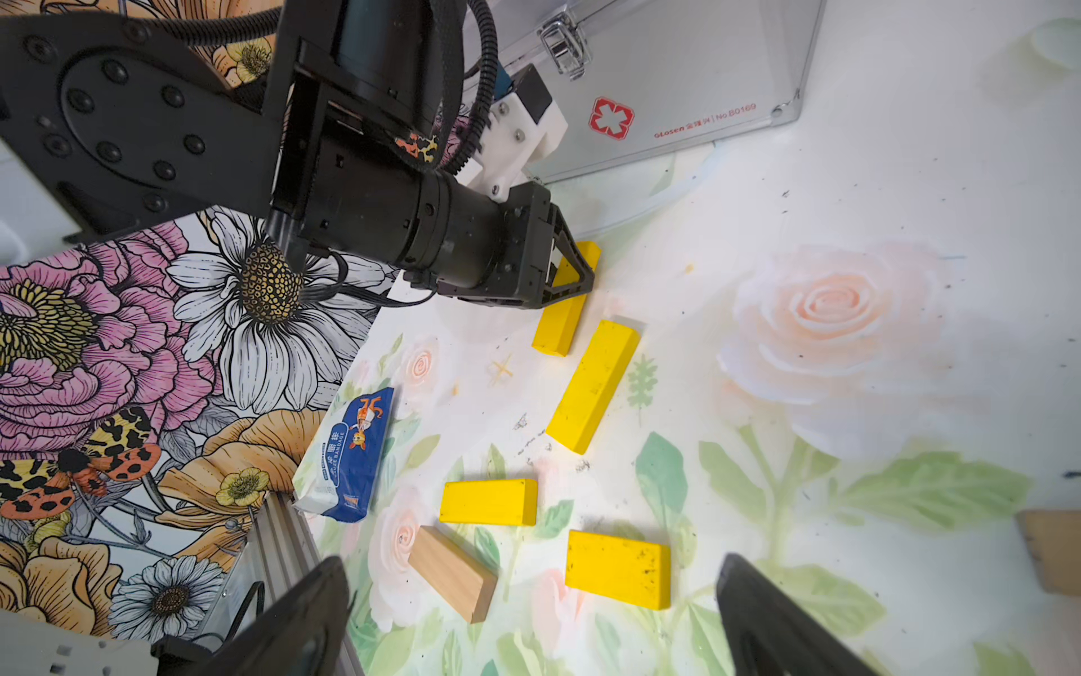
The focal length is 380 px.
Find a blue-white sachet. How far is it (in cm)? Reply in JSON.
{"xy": [352, 457], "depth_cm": 42.5}
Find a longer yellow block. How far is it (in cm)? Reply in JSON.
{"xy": [594, 391], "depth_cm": 27.2}
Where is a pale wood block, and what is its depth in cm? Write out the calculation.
Pixel: (454, 570)
Edges: (435, 590), (470, 555)
Size in the image = √((470 − 435)² + (590 − 555)²) = 49 px
Actual size ≈ 3.9 cm
Distance from the camera = focal length × actual size / size in the image = 380 × 3.9 / 49 = 30.2 cm
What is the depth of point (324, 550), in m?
0.437
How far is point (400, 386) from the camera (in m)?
0.457
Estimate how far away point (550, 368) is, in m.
0.317
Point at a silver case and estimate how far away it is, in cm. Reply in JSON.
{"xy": [673, 75], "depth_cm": 26.8}
